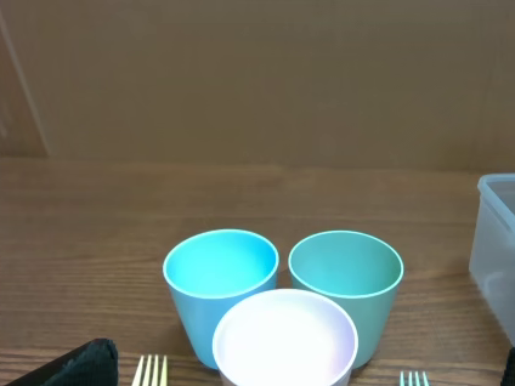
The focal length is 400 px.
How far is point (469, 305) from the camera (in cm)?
35.6
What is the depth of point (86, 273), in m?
0.382
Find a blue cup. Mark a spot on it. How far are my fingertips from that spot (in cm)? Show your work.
Where the fingertips would meet: at (309, 359), depth ≈ 9.5 cm
Blue cup: at (221, 265), depth ≈ 30.1 cm
Forward = object depth - fingertip depth = 30.1 - 9.5 = 20.6 cm
Right of the fingertips ≈ -6.9 cm
Down from the fingertips ≈ 0.1 cm
Straight-line distance = sqrt(forward^2 + right^2 + down^2) = sqrt(20.6^2 + (-6.9)^2 + 0.1^2) = 21.7 cm
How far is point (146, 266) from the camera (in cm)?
39.4
